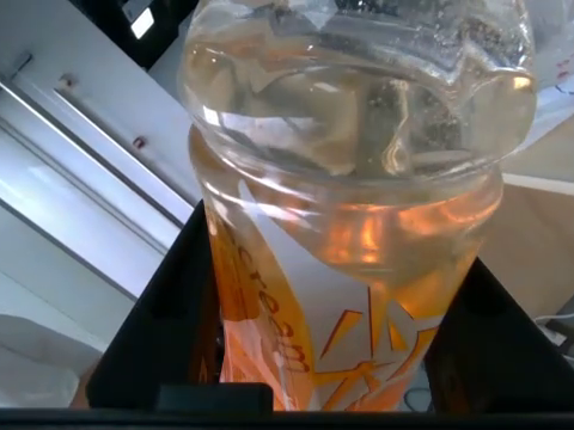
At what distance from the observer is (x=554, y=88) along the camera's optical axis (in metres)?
0.428

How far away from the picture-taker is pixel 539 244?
123.1cm

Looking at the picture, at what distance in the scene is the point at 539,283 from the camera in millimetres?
1277

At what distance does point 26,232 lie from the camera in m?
1.846

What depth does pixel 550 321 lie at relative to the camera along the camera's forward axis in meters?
1.301

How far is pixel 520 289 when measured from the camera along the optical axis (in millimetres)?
1276

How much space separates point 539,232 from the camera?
1219 mm

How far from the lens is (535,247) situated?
1.234m

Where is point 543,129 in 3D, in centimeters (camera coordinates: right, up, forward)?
(28.5, 9.5, 43.8)

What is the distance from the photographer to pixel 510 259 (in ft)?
4.064
